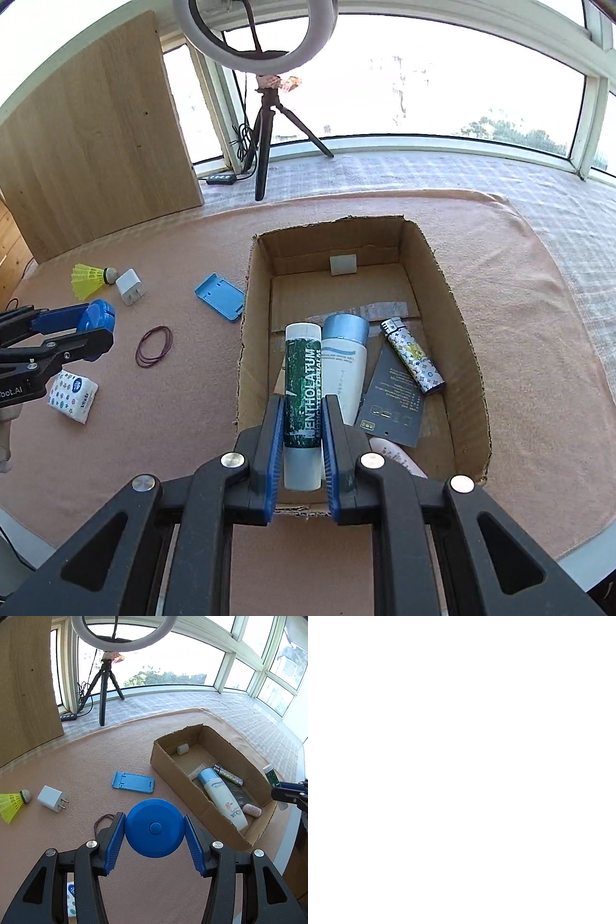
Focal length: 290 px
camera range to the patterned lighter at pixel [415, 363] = 238 mm
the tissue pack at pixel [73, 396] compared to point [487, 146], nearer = the tissue pack at pixel [73, 396]
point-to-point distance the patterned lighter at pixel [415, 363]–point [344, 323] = 72 mm
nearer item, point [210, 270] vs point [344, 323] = point [344, 323]
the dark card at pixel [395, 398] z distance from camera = 225 mm
